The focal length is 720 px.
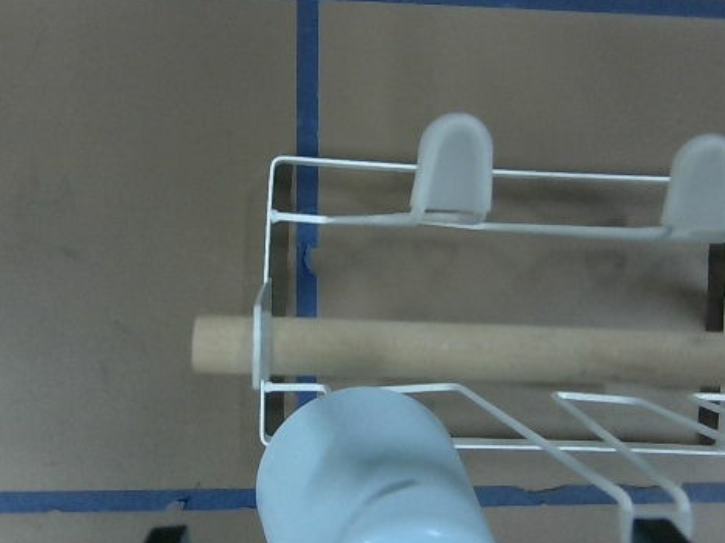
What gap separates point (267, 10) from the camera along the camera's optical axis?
33.5 centimetres

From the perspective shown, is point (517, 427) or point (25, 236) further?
point (517, 427)

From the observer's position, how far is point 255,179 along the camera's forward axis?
0.34 metres

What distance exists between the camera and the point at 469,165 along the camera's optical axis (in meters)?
0.19

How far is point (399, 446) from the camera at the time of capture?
0.732 feet

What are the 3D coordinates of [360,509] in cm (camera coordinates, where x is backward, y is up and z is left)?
(-19.2, -6.4, 0.0)

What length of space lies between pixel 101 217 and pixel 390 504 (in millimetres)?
209

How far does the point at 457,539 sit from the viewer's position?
0.18 m

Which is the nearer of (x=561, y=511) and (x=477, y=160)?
(x=477, y=160)

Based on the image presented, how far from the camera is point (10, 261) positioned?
0.33 meters

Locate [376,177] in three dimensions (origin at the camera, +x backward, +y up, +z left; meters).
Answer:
(-0.341, 0.045, -0.007)

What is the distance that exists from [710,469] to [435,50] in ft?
0.82

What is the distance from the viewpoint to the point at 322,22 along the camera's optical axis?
0.34 meters

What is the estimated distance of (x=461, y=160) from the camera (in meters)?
0.18

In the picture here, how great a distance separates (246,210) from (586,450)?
7.94 inches

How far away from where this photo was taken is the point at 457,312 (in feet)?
1.14

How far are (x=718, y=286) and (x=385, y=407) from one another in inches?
8.13

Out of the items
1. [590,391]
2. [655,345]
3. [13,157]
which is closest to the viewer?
[655,345]

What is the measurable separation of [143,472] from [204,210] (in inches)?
4.97

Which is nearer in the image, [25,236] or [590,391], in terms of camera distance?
[25,236]

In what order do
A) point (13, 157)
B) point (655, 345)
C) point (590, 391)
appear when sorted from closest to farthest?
1. point (655, 345)
2. point (13, 157)
3. point (590, 391)

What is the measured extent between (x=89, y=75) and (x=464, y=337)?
0.792ft

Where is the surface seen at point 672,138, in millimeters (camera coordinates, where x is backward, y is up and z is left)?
(-354, 65, -153)
